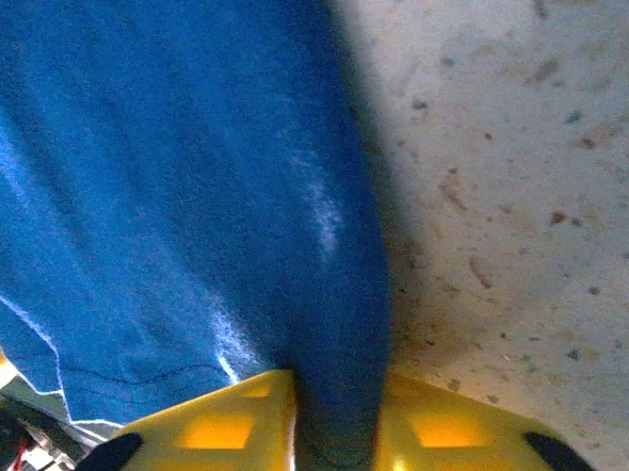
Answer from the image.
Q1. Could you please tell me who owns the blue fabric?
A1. I can't tell who owns the blue fabric from this photo.

Q2. depth from camera for the blue cloth at (174, 187)
Answer in a sentence.
A2. The picture puts the blue cloth at (174, 187) at a depth of 82 millimetres.

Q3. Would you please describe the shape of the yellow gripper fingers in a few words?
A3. Tapered, roughly wedge-shaped

Q4. From the camera, how far is the spot at (225, 115)? Answer in a sentence.
A4. From the viewpoint of this photo, the spot at (225, 115) is 66 millimetres away.

Q5. Is the spot at (19, 438) set back farther from the camera than the spot at (474, 418)?
A5. yes

Q6. Which one is closer to the lens, the spot at (252, 190) or the spot at (168, 318), in this image? Answer in a sentence.
A6. Between the spot at (168, 318) and the spot at (252, 190), the nearer to the camera turns out to be the spot at (252, 190).

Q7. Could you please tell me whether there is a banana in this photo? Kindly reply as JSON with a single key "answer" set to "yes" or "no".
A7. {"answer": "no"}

